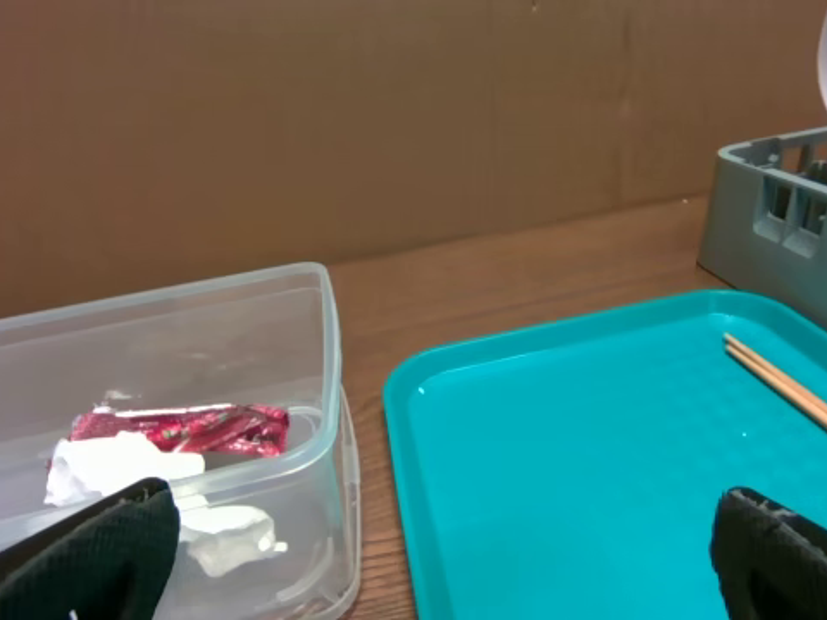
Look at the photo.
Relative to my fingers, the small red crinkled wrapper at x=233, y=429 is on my left.
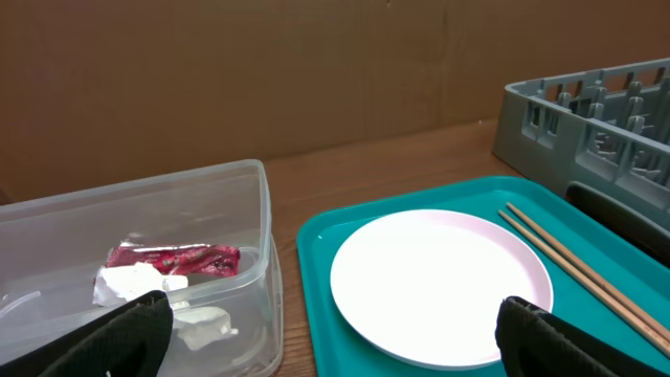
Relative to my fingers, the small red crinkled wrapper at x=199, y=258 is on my left.
